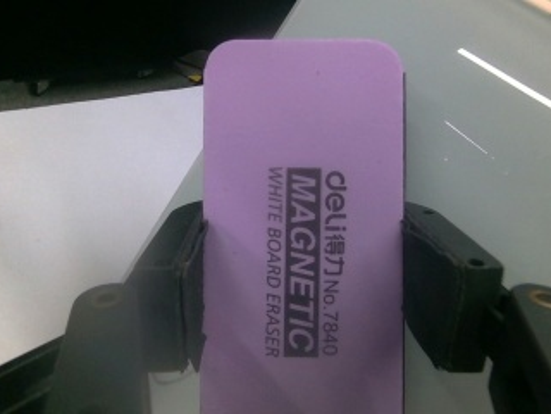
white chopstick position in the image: not in the image
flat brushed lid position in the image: not in the image
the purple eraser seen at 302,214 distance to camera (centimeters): 7.9
